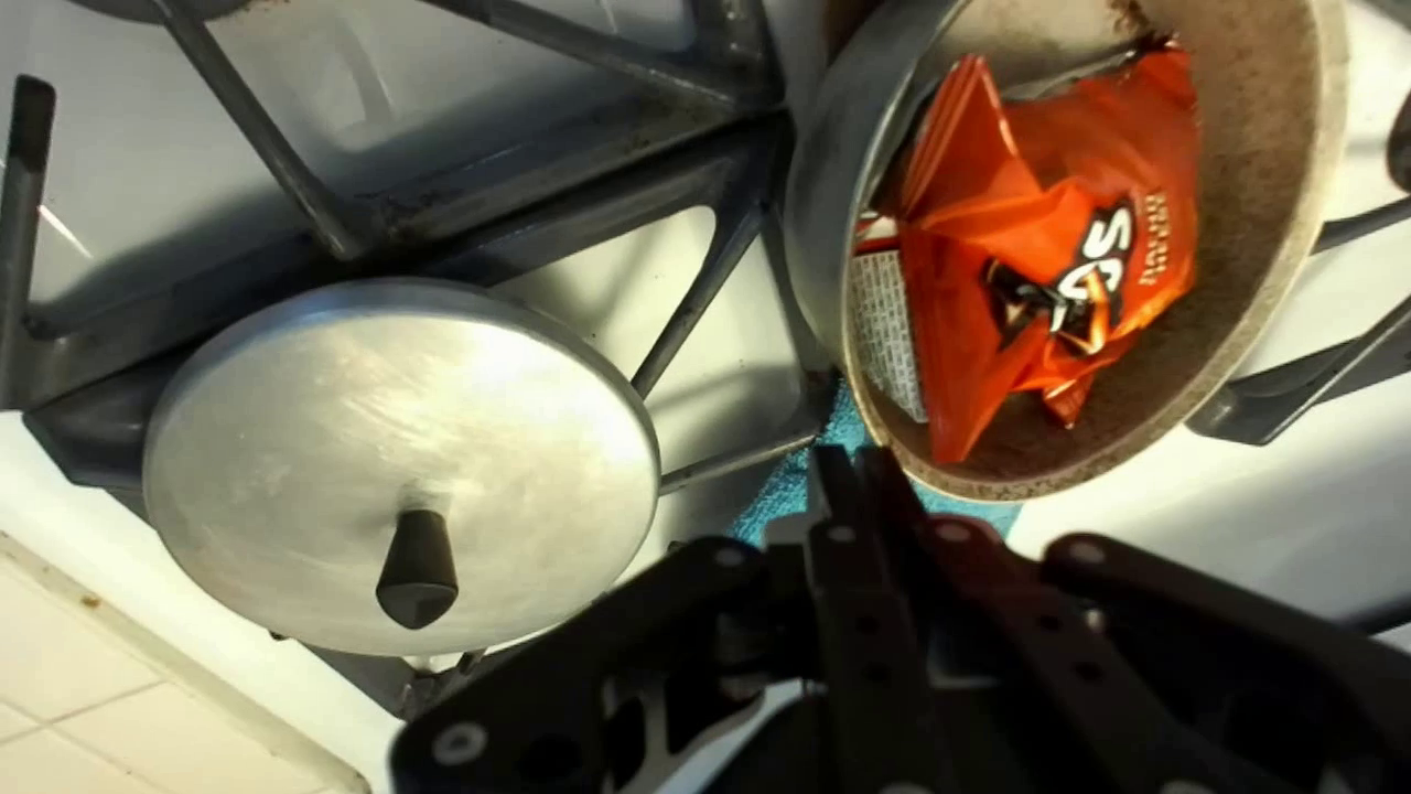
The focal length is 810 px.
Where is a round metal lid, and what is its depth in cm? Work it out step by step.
Position in the image: (331, 441)
Edges: (142, 467), (659, 467)
Size in the image = 659 - 142 = 517 px
Actual size ≈ 14.9 cm
Distance = focal length · actual size / size in the image = 810 · 14.9 / 517 = 23.3 cm
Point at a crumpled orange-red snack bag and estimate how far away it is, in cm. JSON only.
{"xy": [1141, 143], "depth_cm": 20.6}
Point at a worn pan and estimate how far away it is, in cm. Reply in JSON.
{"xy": [1306, 188], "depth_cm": 23.7}
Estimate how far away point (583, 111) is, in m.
0.247
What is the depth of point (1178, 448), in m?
0.397
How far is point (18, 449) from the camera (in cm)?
26.6
